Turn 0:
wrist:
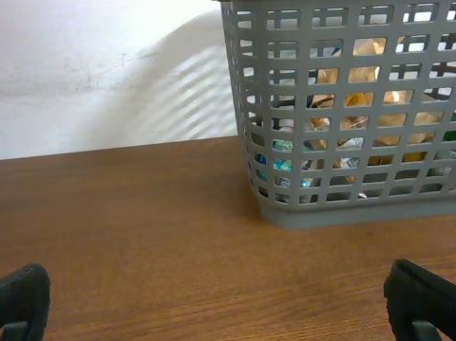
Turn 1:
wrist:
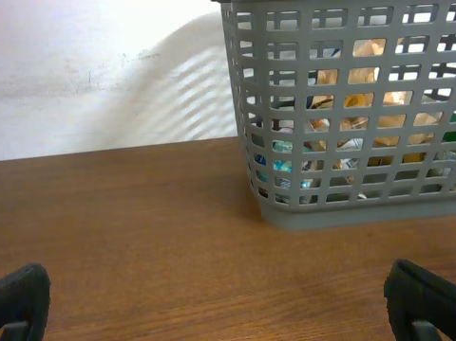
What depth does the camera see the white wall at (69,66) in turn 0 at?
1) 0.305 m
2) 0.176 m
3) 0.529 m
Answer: 3
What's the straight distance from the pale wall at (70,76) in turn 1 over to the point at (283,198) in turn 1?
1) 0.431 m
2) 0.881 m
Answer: 1
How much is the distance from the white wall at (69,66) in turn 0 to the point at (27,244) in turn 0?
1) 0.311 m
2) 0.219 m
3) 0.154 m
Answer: 1
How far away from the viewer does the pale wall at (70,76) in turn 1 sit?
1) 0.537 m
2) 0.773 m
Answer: 1
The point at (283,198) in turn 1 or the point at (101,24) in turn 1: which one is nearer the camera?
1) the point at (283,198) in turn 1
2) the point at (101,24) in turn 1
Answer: 1
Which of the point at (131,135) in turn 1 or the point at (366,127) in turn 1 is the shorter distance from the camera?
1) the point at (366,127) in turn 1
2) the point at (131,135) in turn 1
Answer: 1
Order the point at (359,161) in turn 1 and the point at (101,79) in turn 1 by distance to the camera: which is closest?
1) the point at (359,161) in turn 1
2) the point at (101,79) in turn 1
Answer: 1
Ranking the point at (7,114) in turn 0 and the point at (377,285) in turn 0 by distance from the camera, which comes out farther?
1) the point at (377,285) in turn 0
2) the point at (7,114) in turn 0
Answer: 2
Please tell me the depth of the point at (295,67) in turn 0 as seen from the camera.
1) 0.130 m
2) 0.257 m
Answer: 2
